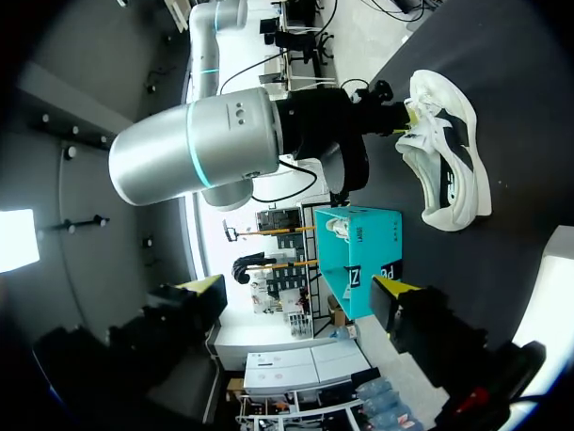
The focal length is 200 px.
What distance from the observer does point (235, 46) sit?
288.1 cm

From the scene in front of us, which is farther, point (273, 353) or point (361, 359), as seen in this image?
point (273, 353)

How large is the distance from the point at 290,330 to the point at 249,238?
6.169ft

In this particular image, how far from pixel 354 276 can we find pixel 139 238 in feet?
11.107

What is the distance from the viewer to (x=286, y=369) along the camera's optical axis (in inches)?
92.79

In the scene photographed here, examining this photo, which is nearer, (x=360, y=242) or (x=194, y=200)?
(x=360, y=242)

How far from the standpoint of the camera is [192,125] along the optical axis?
0.483 ft

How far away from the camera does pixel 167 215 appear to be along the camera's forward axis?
9.666ft

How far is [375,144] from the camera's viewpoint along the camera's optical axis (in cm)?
53.9

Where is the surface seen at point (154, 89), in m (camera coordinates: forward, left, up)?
(2.531, 2.526, 2.312)

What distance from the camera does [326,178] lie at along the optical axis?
0.231 m

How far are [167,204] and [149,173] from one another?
133.06 inches

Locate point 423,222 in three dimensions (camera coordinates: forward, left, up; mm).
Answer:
(367, -305, -18)

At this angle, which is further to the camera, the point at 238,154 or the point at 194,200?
the point at 194,200

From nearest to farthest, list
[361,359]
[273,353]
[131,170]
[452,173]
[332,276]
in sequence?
1. [131,170]
2. [452,173]
3. [332,276]
4. [361,359]
5. [273,353]

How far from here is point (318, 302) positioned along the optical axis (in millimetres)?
3466

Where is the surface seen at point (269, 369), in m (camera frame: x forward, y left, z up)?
(2.383, 0.298, -2.388)

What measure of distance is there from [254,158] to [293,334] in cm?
362.1

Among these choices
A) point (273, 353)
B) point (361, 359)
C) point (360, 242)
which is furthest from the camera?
point (273, 353)

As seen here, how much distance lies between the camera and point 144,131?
5.67 inches

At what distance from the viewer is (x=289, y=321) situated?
10.654 feet

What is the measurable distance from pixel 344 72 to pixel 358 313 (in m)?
2.741

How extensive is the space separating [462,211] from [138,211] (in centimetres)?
364.9
